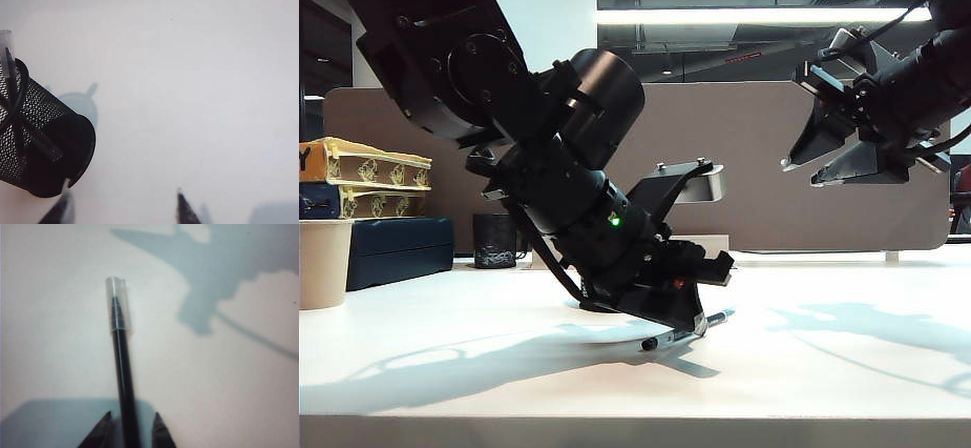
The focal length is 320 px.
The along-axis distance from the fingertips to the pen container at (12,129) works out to 10.8 cm.
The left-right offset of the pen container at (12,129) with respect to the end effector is 9.2 cm left.
